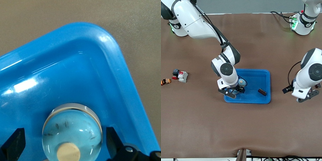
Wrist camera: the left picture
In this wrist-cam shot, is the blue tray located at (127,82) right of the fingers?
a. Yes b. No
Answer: a
